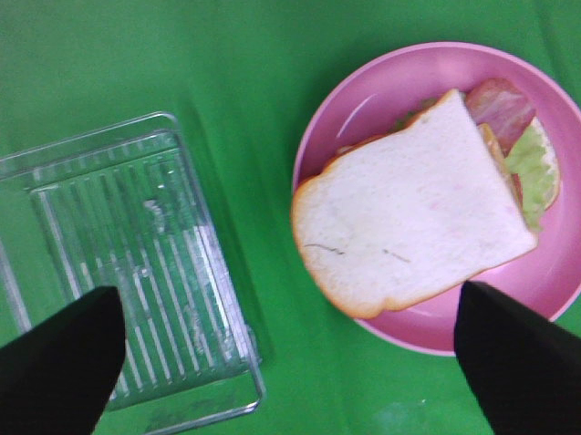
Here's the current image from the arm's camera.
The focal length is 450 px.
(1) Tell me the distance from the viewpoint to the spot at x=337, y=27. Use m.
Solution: Roughly 0.318 m.
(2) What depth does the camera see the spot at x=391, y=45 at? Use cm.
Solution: The spot at x=391, y=45 sits about 32.0 cm away.
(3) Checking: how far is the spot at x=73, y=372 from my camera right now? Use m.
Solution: Roughly 0.096 m from the viewpoint.
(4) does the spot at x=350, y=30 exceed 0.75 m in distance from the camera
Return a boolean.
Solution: False
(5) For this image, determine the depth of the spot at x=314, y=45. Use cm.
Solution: 31.9 cm, roughly.
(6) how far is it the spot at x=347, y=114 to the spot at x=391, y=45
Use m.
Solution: They're about 0.063 m apart.
